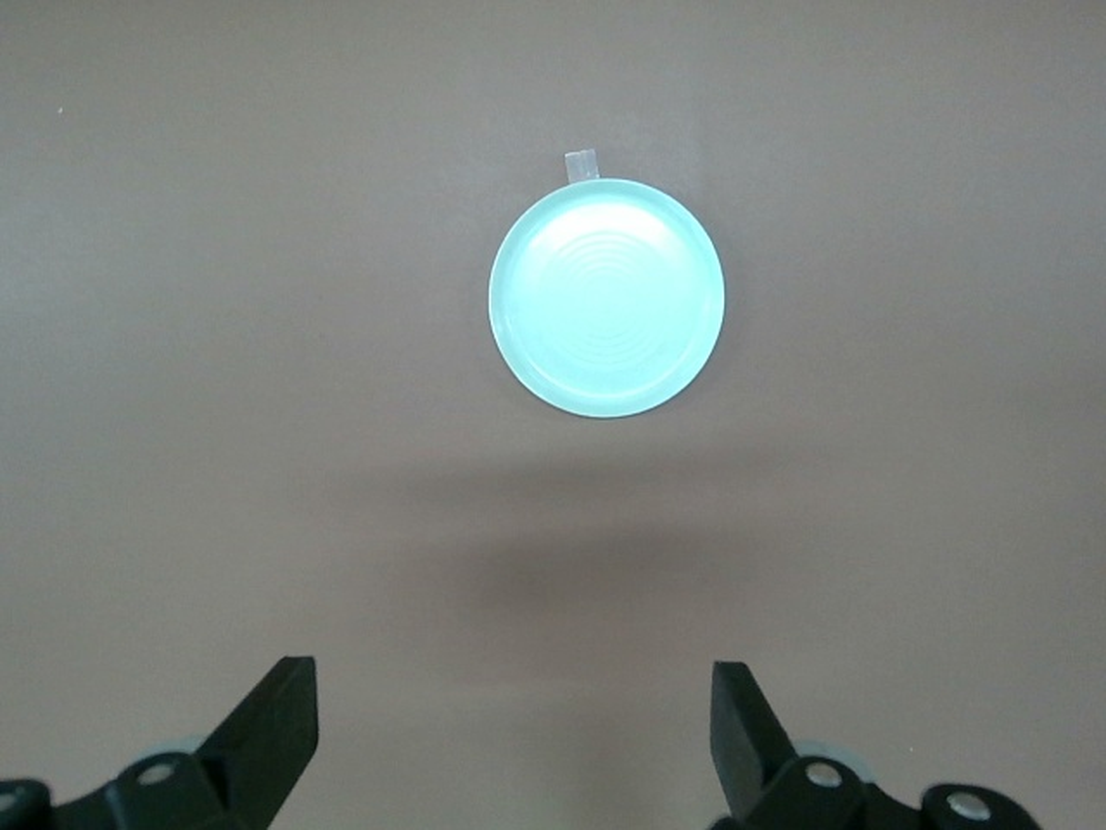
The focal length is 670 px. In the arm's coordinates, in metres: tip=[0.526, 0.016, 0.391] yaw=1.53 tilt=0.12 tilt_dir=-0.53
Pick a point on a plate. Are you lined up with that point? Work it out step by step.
Plate: at (609, 289)
Spot straight below the gripper: (572, 407)
Error right in the image ~ 0.031 m
Error up in the image ~ 0.093 m
Image right, in the arm's axes = (cos(yaw), sin(yaw)) = (cos(1.53), sin(1.53)) = (0.041, 0.999)
Image up, in the arm's axes = (-sin(yaw), cos(yaw)) = (-0.999, 0.041)
Move = error right * image right + error up * image up = 0.031 * (0.041, 0.999) + 0.093 * (-0.999, 0.041) = (-0.092, 0.035) m
Goal = tip + move = (0.526, 0.016) + (-0.092, 0.035) = (0.434, 0.051) m
Distance to move = sqrt((-0.092)**2 + 0.035**2) = 0.098 m
Lined up (within 0.02 m)? 0.098 >= 0.02, so no
